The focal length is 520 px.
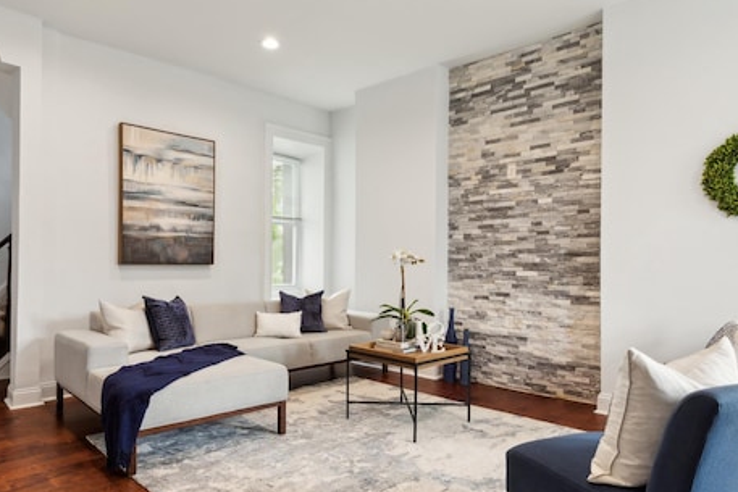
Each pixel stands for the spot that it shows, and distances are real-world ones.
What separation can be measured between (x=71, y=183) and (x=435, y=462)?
3.52 meters

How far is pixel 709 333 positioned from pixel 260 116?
4.39 m

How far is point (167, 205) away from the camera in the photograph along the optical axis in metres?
4.69

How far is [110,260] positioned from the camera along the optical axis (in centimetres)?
434

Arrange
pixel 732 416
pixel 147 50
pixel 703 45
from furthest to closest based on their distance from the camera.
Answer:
pixel 147 50 > pixel 703 45 > pixel 732 416

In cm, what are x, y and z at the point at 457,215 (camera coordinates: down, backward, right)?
(-28, -518, 83)

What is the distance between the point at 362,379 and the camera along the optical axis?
4839 mm

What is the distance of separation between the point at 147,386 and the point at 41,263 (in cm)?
184

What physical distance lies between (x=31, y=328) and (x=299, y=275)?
3.53 m

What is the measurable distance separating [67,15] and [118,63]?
67 cm

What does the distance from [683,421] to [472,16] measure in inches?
141

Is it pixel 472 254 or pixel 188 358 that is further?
pixel 472 254

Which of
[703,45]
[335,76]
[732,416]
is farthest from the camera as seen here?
[335,76]

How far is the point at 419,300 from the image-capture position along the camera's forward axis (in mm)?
5115

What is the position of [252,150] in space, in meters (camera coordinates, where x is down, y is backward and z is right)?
(-1.00, -5.53, -1.24)

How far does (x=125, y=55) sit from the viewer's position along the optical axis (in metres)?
4.53

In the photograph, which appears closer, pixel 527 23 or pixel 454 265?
pixel 527 23

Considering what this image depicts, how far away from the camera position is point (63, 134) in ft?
13.4

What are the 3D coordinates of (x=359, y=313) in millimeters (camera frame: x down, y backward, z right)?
(710, -5408, -115)

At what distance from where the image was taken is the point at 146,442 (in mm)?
2971

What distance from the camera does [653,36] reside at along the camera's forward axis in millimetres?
3930

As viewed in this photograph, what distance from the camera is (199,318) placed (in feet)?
14.2

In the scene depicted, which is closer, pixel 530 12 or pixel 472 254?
pixel 530 12
